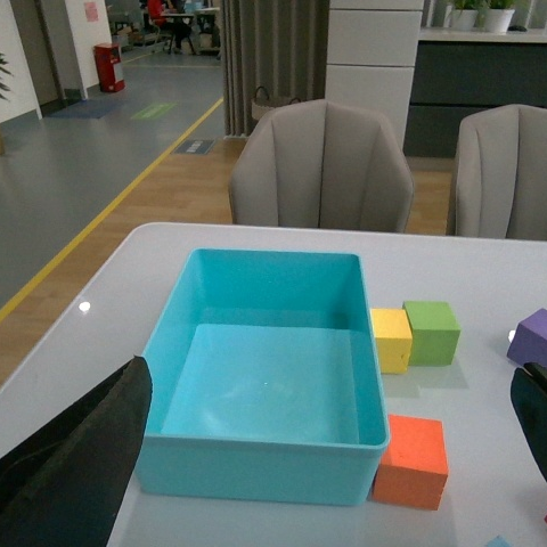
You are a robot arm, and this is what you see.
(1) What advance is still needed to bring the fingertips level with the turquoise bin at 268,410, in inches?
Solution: 12 in
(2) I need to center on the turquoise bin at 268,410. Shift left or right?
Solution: left
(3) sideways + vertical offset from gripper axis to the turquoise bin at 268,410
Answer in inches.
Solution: 1 in to the left / 13 in down
